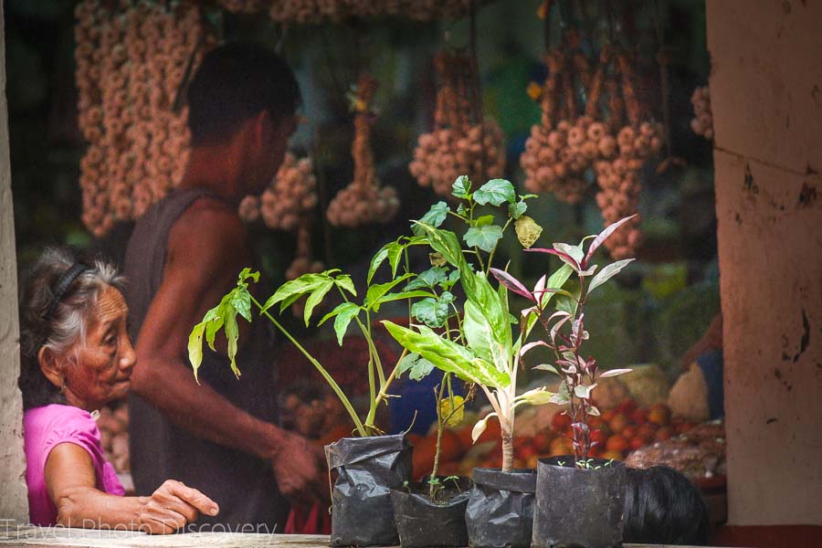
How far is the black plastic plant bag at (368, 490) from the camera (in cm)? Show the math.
Edges: (366, 436), (365, 547)
Real size ≈ 29.0 cm
Apparent size = sqrt((366 - 365)^2 + (547 - 436)^2) = 111 px
Focal length ≈ 2020 px
Distance = focal length * real size / apparent size = 2020 * 29.0 / 111 = 527.7 cm
